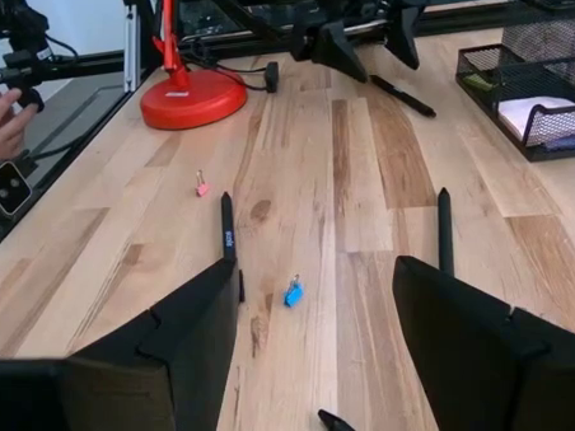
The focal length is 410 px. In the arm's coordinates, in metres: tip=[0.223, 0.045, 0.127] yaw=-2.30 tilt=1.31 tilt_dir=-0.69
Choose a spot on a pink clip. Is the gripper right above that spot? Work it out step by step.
Pink clip: pixel (201, 181)
Where the gripper would land: below the image
Gap right in the image ≈ -0.119 m
Gap up in the image ≈ 0.280 m
Image right, in the arm's axes = (cos(yaw), sin(yaw)) = (cos(-2.30), sin(-2.30)) = (-0.666, -0.746)
Image up, in the arm's axes = (-sin(yaw), cos(yaw)) = (0.746, -0.666)
Move = gap right × image right + gap up × image up = -0.119 × (-0.666, -0.746) + 0.280 × (0.746, -0.666) = (0.288, -0.098) m
Target = tip + move = (0.223, 0.045) + (0.288, -0.098) = (0.511, -0.053) m
Distance to move = √(0.288² + (-0.098)²) = 0.304 m
Lined up (within 0.02 m)? 0.304 ≥ 0.02, so no
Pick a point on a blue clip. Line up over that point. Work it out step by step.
Blue clip: pixel (294, 293)
Where the gripper would land: below the image
Gap right in the image ≈ -0.025 m
Gap up in the image ≈ 0.120 m
Image right, in the arm's axes = (cos(yaw), sin(yaw)) = (cos(-2.30), sin(-2.30)) = (-0.666, -0.746)
Image up, in the arm's axes = (-sin(yaw), cos(yaw)) = (0.746, -0.666)
Move = gap right × image right + gap up × image up = -0.025 × (-0.666, -0.746) + 0.120 × (0.746, -0.666) = (0.106, -0.061) m
Target = tip + move = (0.223, 0.045) + (0.106, -0.061) = (0.329, -0.016) m
Distance to move = √(0.106² + (-0.061)²) = 0.122 m
Lined up before the move (within 0.02 m)? 0.122 ≥ 0.02, so no
